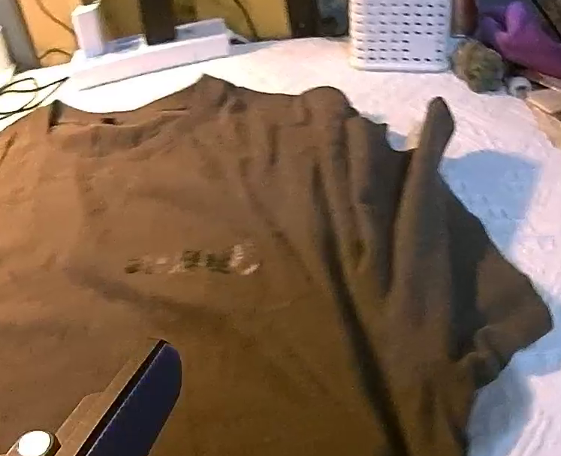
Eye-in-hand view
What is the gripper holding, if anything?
Nothing that can be seen.
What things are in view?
Brown shirt, power strip, plug, cables, basket, purple cloth, gripper finger.
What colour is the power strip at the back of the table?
The power strip is white.
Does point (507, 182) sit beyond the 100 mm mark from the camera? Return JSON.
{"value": true}
